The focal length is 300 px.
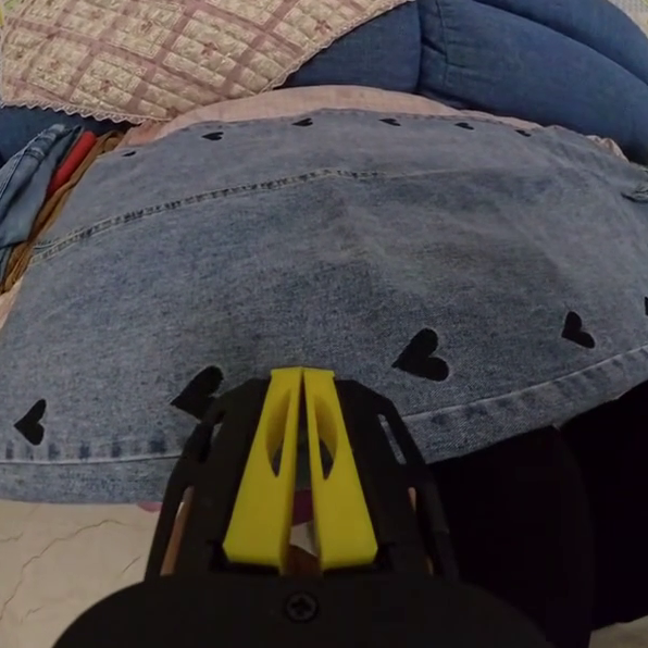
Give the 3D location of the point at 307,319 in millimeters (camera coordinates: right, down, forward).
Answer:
(-35, -11, 643)

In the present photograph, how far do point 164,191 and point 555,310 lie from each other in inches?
51.16

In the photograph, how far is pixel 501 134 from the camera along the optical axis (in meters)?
1.449

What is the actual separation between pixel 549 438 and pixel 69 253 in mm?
1446

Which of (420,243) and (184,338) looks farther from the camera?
(420,243)

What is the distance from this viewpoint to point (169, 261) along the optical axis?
0.759 m

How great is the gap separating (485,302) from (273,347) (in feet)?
1.658

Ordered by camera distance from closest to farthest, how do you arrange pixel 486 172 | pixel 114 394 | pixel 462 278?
pixel 114 394, pixel 462 278, pixel 486 172

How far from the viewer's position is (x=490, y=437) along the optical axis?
47.9 cm

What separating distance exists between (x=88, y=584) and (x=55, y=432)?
7.823 ft

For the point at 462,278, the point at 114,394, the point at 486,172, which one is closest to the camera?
the point at 114,394

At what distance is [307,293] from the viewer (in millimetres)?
684

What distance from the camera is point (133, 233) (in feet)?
2.757

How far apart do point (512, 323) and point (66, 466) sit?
106.8cm

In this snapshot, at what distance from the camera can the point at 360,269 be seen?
724 millimetres

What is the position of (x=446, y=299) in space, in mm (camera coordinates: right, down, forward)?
(282, -63, 679)

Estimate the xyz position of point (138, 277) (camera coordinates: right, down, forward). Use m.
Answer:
(-0.495, -0.140, 0.731)

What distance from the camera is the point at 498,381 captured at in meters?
0.561

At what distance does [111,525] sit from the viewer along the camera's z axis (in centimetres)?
174.2

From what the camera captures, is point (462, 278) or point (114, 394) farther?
point (462, 278)

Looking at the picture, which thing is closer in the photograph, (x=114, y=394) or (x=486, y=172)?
(x=114, y=394)

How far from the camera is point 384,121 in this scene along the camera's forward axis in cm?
140.1

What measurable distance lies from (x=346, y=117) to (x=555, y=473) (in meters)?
1.690
